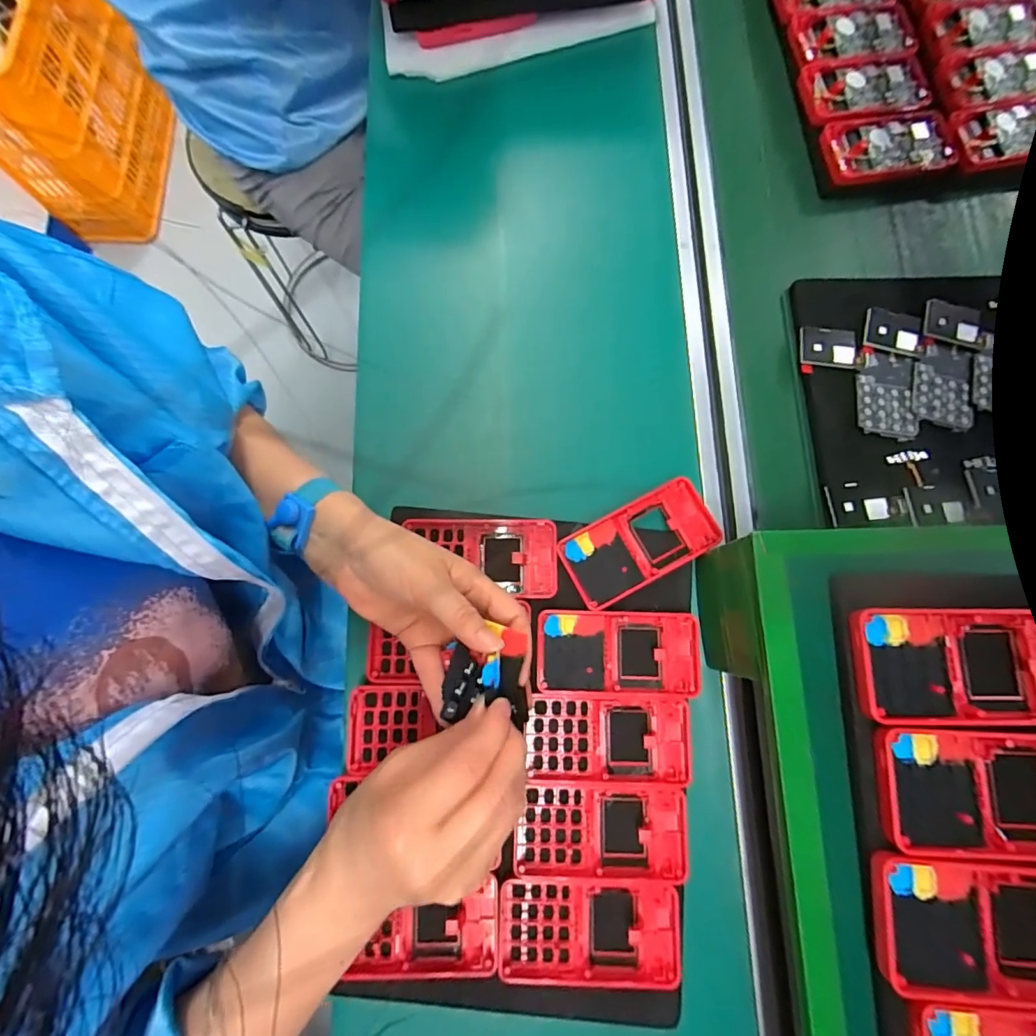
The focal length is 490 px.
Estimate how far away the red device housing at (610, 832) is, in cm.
35.3
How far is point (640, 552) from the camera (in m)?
0.389
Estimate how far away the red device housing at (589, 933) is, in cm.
34.5
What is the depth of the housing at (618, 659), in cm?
37.9
